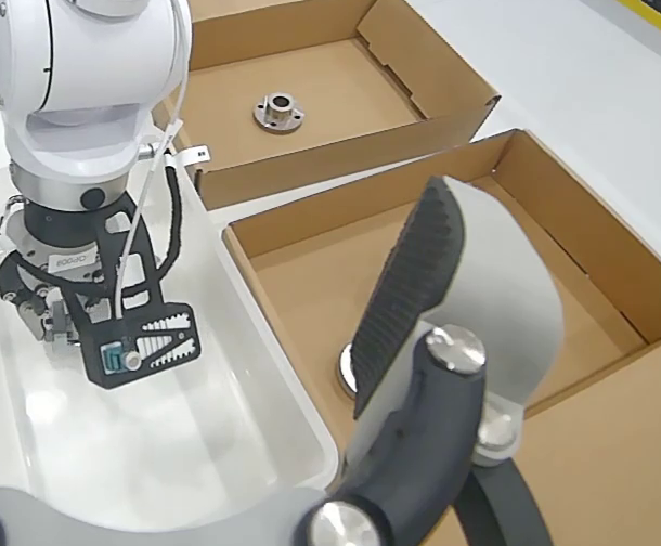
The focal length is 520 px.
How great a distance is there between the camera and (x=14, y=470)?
35.2 cm

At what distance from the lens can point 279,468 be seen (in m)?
0.41

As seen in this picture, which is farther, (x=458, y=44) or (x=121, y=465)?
(x=458, y=44)

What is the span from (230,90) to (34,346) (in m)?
0.35

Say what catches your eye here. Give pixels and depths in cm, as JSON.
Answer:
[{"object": "white tray", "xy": [245, 425], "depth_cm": 41.8}]

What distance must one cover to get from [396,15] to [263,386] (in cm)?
45.2

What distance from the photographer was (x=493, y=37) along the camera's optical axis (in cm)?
169.8

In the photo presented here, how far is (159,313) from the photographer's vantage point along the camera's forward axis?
32.0cm

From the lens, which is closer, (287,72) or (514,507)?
(514,507)

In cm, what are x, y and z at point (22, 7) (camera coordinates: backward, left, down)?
(-18.0, 12.6, -10.7)

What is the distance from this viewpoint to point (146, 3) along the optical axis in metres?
0.22

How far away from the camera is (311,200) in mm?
486

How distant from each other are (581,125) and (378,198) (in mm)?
1239

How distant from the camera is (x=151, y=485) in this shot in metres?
0.38

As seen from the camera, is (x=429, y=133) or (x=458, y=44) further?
(x=458, y=44)

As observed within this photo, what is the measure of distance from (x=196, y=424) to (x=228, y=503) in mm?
54

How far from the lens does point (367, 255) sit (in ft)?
1.69

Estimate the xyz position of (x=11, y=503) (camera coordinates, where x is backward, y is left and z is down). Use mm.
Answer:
(-60, 37, 28)
